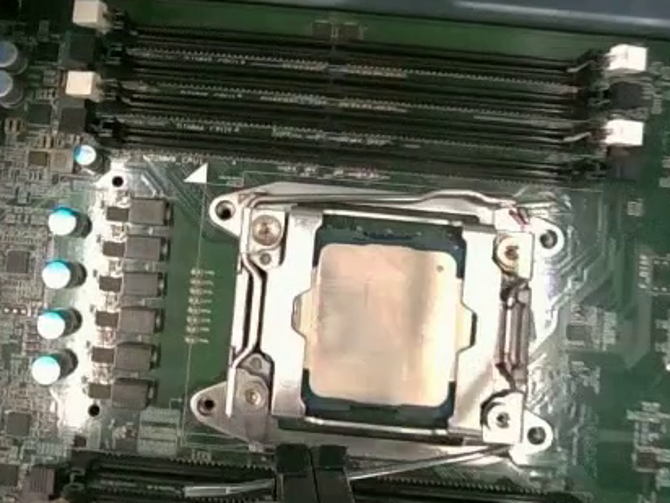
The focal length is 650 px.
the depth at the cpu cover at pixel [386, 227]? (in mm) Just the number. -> 190
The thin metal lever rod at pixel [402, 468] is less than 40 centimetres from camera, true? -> Yes.
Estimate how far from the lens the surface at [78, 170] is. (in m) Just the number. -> 0.181
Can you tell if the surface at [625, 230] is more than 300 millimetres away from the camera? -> No.
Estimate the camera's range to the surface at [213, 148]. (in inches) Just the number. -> 7.3
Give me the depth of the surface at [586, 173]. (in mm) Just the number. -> 192
